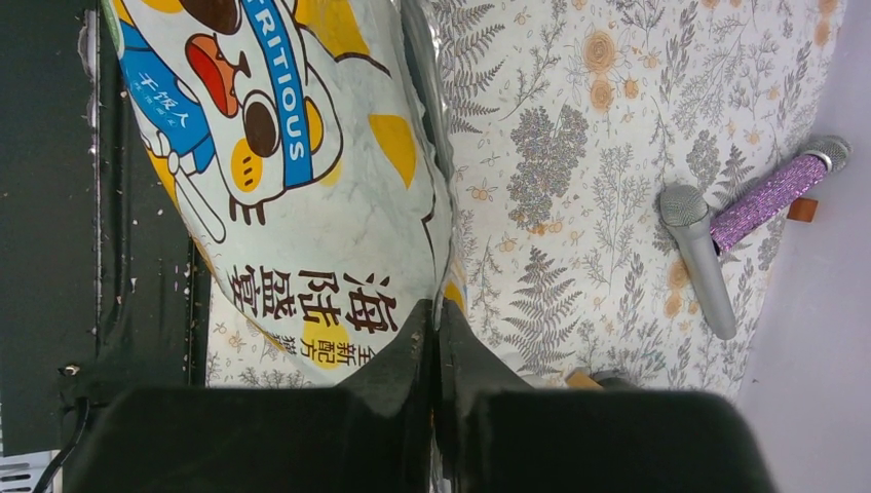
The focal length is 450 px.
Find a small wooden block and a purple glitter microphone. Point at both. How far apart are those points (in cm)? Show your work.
Small wooden block: at (802, 210), depth ≈ 59.4 cm
Purple glitter microphone: at (821, 159), depth ≈ 54.6 cm
Offset across the image ≈ 6.0 cm
Depth offset = 59.4 − 54.6 = 4.8 cm
Straight-line distance = √(offset across the image² + depth offset²) = √(6.0² + 4.8²) = 7.7 cm
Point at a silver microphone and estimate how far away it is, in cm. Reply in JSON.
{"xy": [684, 211], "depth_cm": 47.9}
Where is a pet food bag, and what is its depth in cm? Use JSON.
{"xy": [279, 108], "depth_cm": 16.7}
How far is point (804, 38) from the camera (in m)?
0.54
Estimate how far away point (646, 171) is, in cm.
49.7
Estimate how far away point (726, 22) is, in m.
0.49
